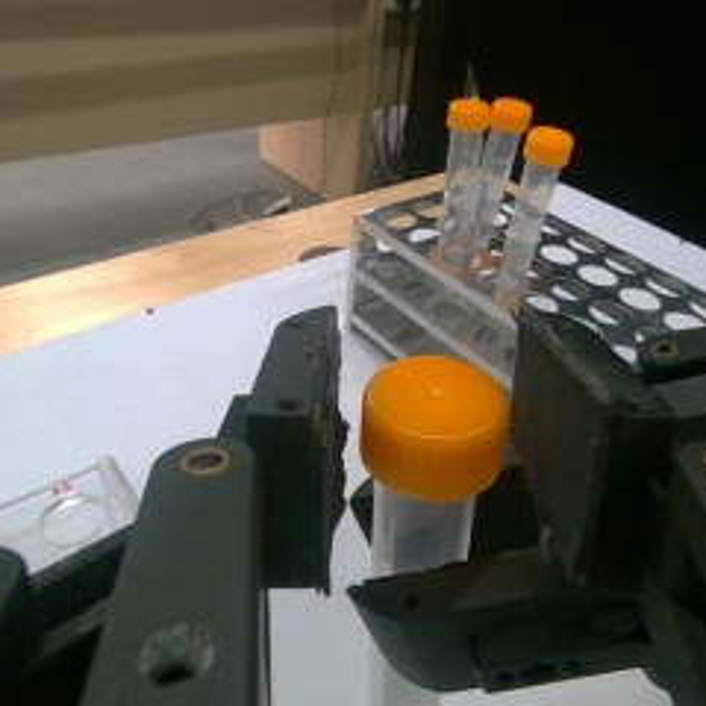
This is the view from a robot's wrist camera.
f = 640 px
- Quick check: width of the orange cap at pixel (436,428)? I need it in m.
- Approximately 0.021 meters.
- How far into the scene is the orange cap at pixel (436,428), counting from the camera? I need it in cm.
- It's about 8.9 centimeters away.
